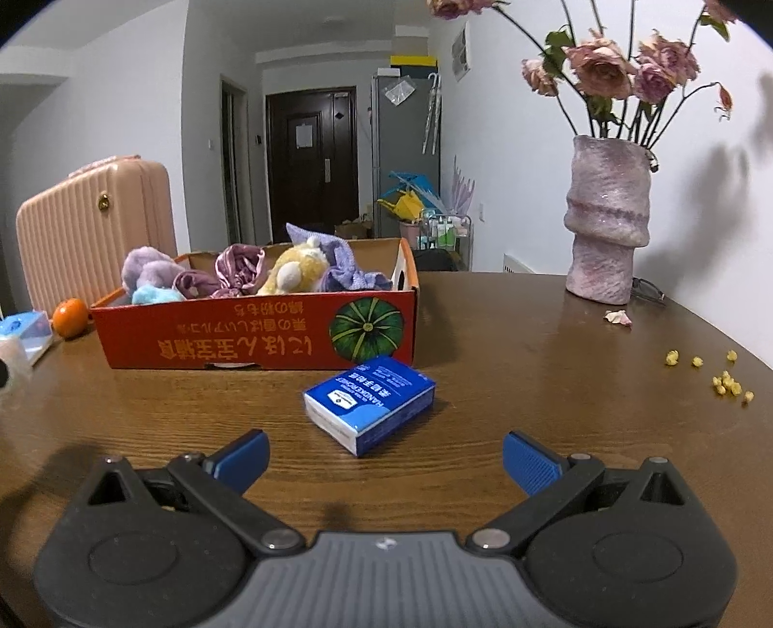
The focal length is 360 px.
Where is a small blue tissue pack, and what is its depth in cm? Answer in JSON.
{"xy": [361, 406], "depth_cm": 21.5}
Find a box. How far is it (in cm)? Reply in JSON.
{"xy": [293, 332], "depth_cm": 28.2}
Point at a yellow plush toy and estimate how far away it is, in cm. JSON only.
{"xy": [299, 269], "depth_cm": 28.2}
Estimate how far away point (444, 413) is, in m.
0.25
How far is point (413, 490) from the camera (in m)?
0.19
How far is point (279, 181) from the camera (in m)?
4.18
